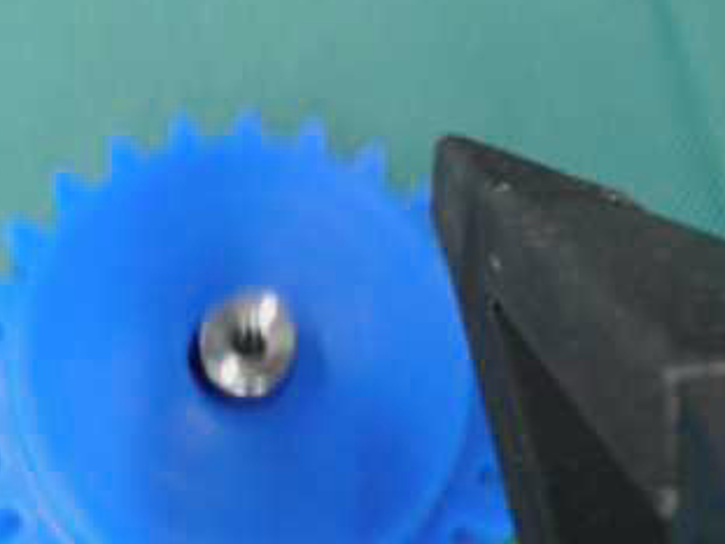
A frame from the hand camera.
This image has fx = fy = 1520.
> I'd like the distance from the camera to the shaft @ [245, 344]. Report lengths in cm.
18.7 cm
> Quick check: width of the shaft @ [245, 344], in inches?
0.5 in
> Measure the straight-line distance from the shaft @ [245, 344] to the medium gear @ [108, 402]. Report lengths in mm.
18 mm
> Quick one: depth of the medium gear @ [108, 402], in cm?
18.6 cm
